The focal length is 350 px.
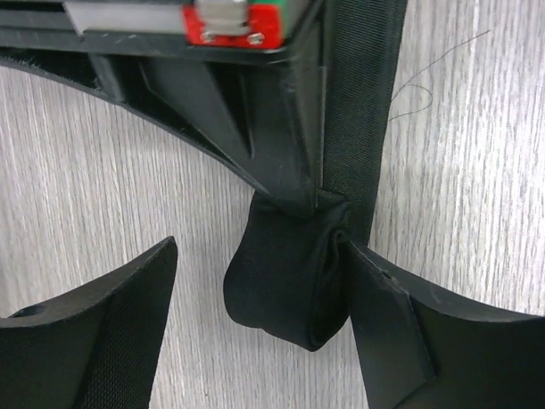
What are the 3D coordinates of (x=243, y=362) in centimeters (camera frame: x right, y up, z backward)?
(-1.5, -8.3, -18.3)

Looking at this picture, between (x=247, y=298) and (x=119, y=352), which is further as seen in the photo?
(x=247, y=298)

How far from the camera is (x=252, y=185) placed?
13.5cm

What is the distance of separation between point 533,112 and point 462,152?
0.086 ft

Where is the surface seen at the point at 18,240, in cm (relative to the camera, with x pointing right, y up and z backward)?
(-16.3, -2.3, -22.2)

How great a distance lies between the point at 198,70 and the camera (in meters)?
0.102

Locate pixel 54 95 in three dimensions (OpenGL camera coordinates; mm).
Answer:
(-121, 60, -192)

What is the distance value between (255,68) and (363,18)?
0.060m

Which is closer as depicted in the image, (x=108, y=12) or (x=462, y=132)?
(x=108, y=12)

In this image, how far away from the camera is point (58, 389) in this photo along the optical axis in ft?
0.208

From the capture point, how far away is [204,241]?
0.582 ft

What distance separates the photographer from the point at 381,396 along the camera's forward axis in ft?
0.344

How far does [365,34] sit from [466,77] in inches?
1.62

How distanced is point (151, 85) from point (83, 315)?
0.075m

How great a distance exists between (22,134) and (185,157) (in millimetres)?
112

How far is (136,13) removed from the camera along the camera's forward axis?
6.9 cm

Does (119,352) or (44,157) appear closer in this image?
(119,352)

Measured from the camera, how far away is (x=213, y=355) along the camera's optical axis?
0.617 ft

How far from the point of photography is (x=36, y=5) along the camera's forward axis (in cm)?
8.2

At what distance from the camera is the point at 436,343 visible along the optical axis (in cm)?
7.2

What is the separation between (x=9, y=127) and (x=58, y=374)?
0.666 feet

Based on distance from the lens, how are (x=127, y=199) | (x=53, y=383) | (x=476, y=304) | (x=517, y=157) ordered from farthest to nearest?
(x=127, y=199) > (x=517, y=157) > (x=476, y=304) > (x=53, y=383)

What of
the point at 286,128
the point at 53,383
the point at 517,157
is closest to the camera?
the point at 53,383
